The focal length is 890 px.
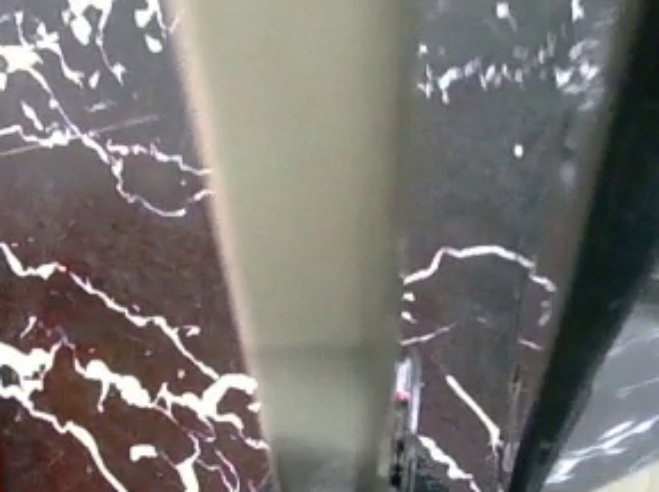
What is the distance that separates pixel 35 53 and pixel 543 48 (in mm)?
170

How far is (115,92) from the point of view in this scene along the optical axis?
269 mm

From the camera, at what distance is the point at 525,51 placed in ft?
0.633

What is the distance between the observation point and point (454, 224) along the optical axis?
0.206m

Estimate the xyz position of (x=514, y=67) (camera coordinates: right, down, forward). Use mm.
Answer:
(40, -38, 195)

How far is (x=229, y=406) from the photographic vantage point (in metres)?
0.254

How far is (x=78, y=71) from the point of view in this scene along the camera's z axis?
27.8 cm

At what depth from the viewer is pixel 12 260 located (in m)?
0.307

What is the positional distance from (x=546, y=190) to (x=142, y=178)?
4.93 inches

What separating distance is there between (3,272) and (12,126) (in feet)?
0.164

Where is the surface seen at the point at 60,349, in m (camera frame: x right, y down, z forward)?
(-0.089, 0.035, 0.297)

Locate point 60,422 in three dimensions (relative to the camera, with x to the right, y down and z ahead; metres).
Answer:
(-0.091, 0.060, 0.300)

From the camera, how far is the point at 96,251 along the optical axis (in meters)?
0.281

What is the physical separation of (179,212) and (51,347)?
0.254 feet

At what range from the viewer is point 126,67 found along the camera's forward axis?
265 mm

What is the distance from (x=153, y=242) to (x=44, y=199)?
0.051m

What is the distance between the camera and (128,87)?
0.871 feet

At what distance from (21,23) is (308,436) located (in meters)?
0.258

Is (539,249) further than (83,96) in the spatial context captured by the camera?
No
